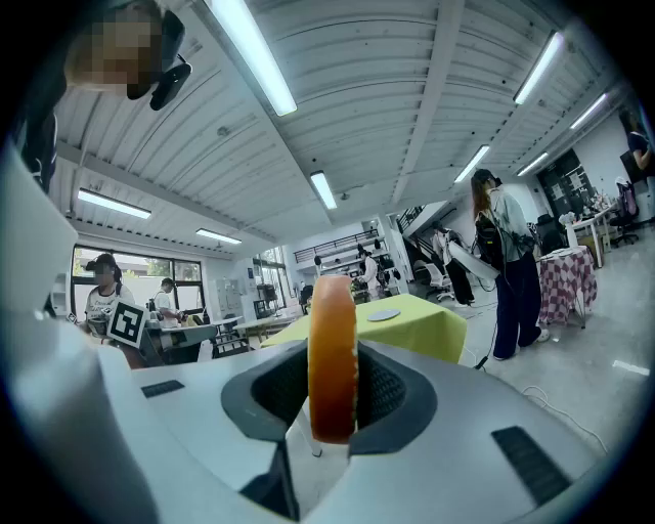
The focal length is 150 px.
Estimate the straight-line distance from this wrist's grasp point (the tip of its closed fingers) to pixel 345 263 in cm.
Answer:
392.9

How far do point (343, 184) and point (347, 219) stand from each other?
1536 mm

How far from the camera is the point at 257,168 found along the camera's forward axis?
2.034 m

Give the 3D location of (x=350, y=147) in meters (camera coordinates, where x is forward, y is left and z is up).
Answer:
(2.094, -0.308, 1.819)

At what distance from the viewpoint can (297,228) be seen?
4655 mm

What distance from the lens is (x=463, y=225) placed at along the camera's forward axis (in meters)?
4.220

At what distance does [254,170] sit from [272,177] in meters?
0.347

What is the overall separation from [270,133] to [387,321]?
207.9cm

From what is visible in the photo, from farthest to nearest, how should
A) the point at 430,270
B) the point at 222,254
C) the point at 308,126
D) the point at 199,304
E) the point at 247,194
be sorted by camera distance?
the point at 222,254
the point at 199,304
the point at 430,270
the point at 247,194
the point at 308,126

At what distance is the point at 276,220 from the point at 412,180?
3.578 metres

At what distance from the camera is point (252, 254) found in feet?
15.914

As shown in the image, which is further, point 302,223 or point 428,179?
point 302,223

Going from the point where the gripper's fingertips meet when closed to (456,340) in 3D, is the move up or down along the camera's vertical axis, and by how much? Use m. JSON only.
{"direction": "down", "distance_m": 0.235}

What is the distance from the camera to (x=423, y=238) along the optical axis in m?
5.273

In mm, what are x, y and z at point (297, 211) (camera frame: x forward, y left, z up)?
(3637, 826, 1275)

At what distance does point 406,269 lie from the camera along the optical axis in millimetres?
5215

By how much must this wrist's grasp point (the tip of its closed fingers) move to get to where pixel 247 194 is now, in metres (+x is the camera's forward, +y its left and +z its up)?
(2.454, 1.568, 1.338)

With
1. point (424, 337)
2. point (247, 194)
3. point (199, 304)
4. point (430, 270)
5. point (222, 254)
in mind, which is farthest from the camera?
point (222, 254)

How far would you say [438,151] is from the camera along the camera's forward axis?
2.319 metres

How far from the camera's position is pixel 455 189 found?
149.56 inches

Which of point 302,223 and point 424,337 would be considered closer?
point 424,337

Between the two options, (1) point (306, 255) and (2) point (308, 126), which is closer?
(2) point (308, 126)

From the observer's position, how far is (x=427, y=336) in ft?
1.666

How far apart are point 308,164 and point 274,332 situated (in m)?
4.363

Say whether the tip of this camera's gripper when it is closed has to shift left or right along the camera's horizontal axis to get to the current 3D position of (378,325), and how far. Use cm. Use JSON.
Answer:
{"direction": "right", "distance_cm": 19.6}

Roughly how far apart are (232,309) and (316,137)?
499.3 cm

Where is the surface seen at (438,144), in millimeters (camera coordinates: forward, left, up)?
(2125, -2020, 2229)
